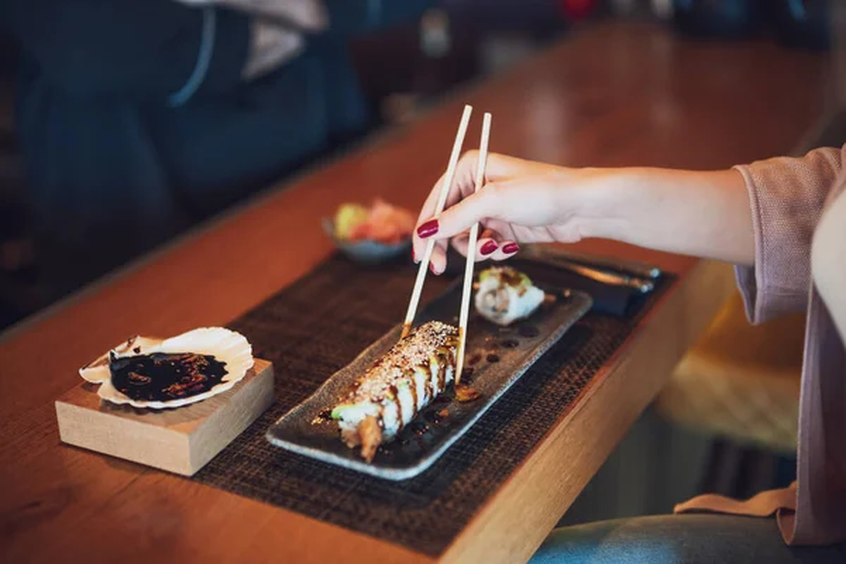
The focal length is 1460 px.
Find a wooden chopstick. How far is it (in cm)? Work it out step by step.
Location: (473, 251)
Edge pixels: (456, 381), (487, 113)
Apparent size = sqrt((487 - 456)**2 + (381 - 113)**2) = 270 px
Real size ~ 19.8 cm
Depth = focal length * real size / apparent size = 1460 * 19.8 / 270 = 107.1 cm
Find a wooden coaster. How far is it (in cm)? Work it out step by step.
Location: (164, 426)
Edge pixels: (59, 434), (268, 406)
Apparent size = sqrt((268 - 59)**2 + (434 - 406)**2) = 211 px
Real size ~ 14.2 cm
Depth = focal length * real size / apparent size = 1460 * 14.2 / 211 = 98.3 cm
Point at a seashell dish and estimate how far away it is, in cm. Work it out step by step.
Location: (171, 368)
Edge pixels: (83, 378), (251, 356)
Apparent size = sqrt((251 - 83)**2 + (378 - 356)**2) = 169 px
Real size ~ 11.9 cm
Depth = focal length * real size / apparent size = 1460 * 11.9 / 169 = 102.8 cm
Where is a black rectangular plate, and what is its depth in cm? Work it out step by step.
Location: (458, 416)
Edge pixels: (301, 453), (588, 303)
Apparent size = sqrt((588 - 301)**2 + (453 - 303)**2) = 324 px
Real size ~ 22.9 cm
Depth = focal length * real size / apparent size = 1460 * 22.9 / 324 = 103.2 cm
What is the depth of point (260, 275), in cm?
128.3
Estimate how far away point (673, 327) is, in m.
1.23
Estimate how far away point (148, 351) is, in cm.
105.0
